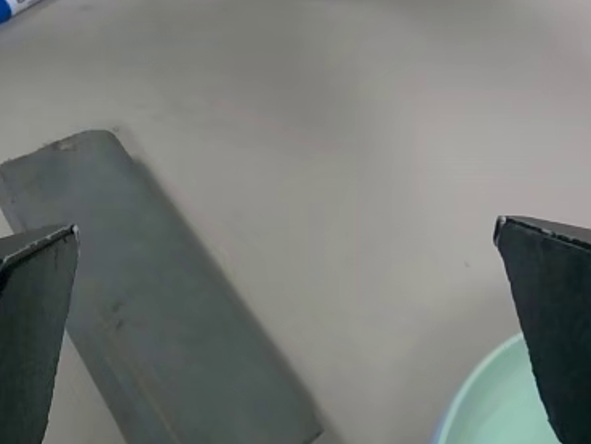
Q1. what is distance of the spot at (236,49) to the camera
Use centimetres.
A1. about 34.2 cm

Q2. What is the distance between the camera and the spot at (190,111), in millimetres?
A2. about 312 mm

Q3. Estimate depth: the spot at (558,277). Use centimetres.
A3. about 9.1 cm

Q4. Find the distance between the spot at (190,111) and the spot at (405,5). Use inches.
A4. about 6.4 in

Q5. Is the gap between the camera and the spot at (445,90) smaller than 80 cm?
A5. yes

